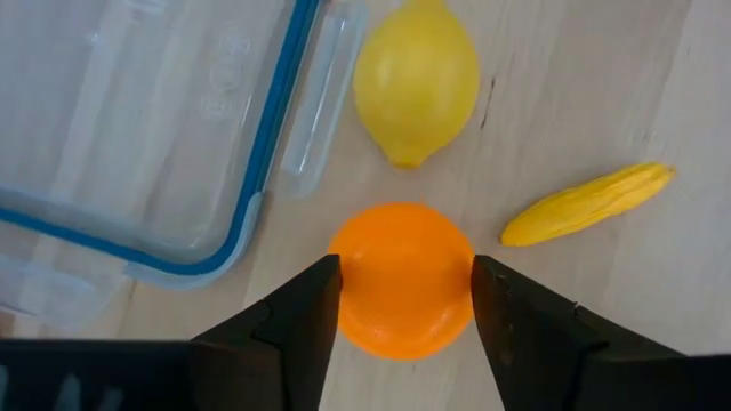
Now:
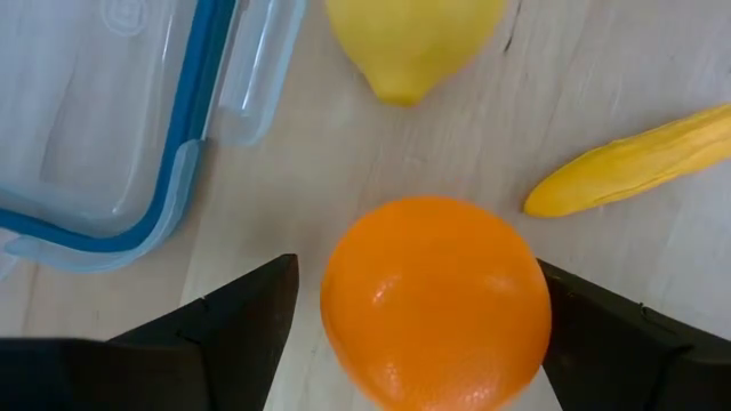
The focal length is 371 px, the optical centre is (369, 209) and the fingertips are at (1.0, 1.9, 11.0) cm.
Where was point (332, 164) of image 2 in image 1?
[359, 212]
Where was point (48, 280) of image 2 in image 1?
[142, 296]
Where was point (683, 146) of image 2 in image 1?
[610, 194]
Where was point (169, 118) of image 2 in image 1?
[243, 176]
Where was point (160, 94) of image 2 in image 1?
[236, 161]
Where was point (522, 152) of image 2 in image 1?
[497, 199]
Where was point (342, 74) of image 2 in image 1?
[366, 148]
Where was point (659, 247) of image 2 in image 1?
[607, 268]
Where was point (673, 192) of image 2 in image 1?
[612, 227]
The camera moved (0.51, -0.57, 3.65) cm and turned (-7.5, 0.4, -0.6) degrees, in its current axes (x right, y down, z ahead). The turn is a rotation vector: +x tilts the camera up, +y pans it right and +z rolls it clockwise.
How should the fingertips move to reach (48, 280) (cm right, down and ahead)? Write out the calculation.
Match in image 1: (142, 296)
Lens distortion: small
With the camera's turn undone = (142, 296) rotated by (7.5, -0.4, 0.6) degrees = (143, 244)
Shift in x = 143 − 48 = 95 px
Pixels from centre = 143 − 369 = -226 px
Depth = (focal length × move right − pixels from centre × move ahead) / shift = (371 × 0.51 − (-226) × 3.65) / 95 = (189.21 − (-824.9)) / 95 = 1014.11 / 95 = 10.7 cm
Right of the camera = (x − centre x) × depth / focal length = (48 − 369) × 10.7 / 371 = -9.3 cm
Down from the camera = (y − centre y) × depth / focal length = (280 − 209) × 10.7 / 371 = 2.0 cm
From the fingertips = (right, down, depth) − fingertips = (-9.3, 2.0, 10.7) − (1.0, 1.9, 11.0) = (-10.3, 0.1, -0.3) cm
Between the fingers? no
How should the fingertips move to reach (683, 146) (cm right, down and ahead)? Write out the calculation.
Match in image 1: (610, 194)
Lens distortion: small
With the camera's turn undone = (610, 194) rotated by (7.5, -0.4, 0.6) degrees = (610, 148)
Shift in x = 610 − 683 = -73 px
Pixels from centre = 610 − 369 = 241 px
Depth = (focal length × move right − pixels from centre × move ahead) / shift = (371 × 0.51 − 241 × 3.65) / (-73) = (189.21 − 879.65) / (-73) = -690.44 / (-73) = 9.5 cm
Right of the camera = (x − centre x) × depth / focal length = (683 − 369) × 9.5 / 371 = 8.0 cm
Down from the camera = (y − centre y) × depth / focal length = (146 − 209) × 9.5 / 371 = -1.6 cm
From the fingertips = (right, down, depth) − fingertips = (8.0, -1.6, 9.5) − (1.0, 1.9, 11.0) = (7.0, -3.5, -1.5) cm
Between the fingers? no
